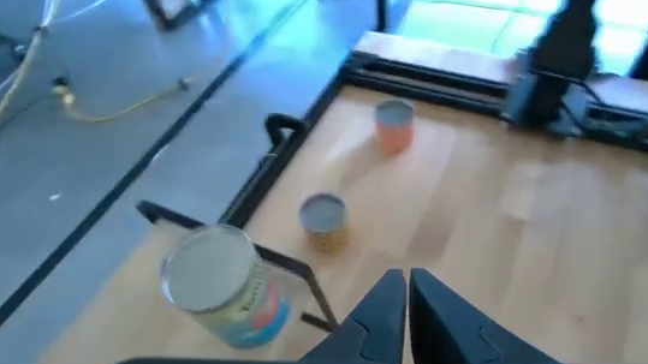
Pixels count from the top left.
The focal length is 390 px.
Any idea how wide the blue-labelled tomato can is?
[a] 0.06 m [b] 0.13 m [c] 0.03 m [d] 0.29 m
Answer: [a]
Guess how far the blue-labelled tomato can is from the lens.
[a] 0.07 m [b] 0.27 m [c] 0.04 m [d] 0.14 m
Answer: [b]
